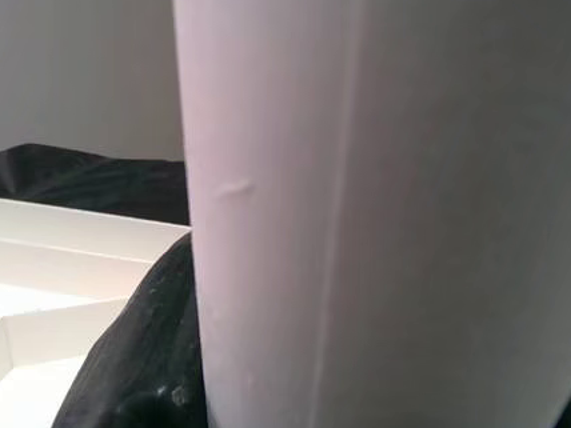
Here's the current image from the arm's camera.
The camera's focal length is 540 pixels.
From the camera's viewpoint, the closer of the point at [175, 302] and the point at [479, 104] is the point at [479, 104].
From the viewpoint of this photo, the point at [330, 100] is 4.8 centimetres away.
The straight-line distance between the point at [175, 302] and the point at [412, 187] is 3.5 centimetres.
The depth of the point at [412, 187] is 5.0 centimetres.
